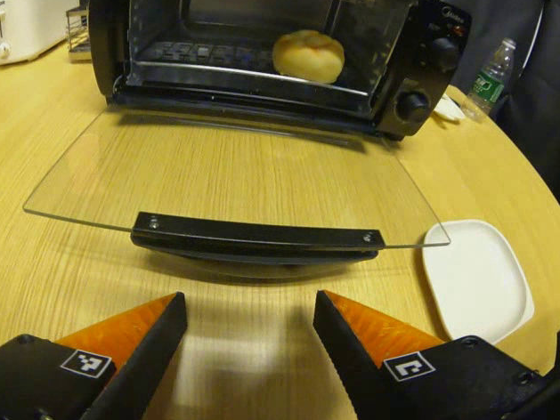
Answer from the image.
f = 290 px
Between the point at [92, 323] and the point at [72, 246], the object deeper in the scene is the point at [72, 246].
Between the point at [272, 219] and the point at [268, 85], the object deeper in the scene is the point at [268, 85].
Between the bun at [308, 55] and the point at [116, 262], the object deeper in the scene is the bun at [308, 55].
